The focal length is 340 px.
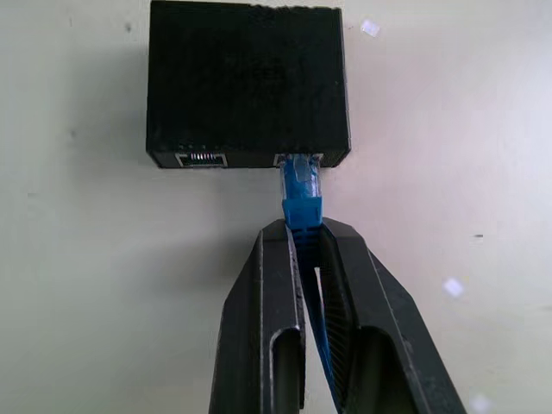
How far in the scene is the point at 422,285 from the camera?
115mm

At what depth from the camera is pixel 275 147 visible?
0.310 ft

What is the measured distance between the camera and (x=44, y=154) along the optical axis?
0.343 feet

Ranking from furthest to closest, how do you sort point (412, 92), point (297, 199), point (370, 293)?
point (412, 92) → point (297, 199) → point (370, 293)

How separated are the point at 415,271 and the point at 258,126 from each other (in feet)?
0.24

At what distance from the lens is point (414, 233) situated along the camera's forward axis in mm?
117

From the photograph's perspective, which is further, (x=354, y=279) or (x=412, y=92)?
(x=412, y=92)

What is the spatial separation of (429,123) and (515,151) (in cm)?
3.7

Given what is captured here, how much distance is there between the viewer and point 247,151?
0.09 metres

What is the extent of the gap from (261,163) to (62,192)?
2.45 inches

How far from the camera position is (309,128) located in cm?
9.5

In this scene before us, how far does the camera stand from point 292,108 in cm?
9.5

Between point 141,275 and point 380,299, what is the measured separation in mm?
72

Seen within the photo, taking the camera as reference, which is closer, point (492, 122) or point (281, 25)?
point (281, 25)

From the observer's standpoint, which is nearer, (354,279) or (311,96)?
(354,279)

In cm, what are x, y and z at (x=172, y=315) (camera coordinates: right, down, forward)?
(-3.0, 3.3, 10.2)

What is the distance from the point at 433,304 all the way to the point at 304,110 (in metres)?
0.08

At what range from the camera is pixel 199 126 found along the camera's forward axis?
0.303 feet

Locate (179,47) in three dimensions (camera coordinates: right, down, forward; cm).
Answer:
(-2.5, -4.4, 9.3)

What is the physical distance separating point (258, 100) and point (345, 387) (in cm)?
7.3

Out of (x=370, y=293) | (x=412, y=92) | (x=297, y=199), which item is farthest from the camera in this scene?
(x=412, y=92)

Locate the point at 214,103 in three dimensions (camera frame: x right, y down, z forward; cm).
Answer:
(-1.6, -2.8, 9.3)

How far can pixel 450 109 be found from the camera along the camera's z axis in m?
0.13
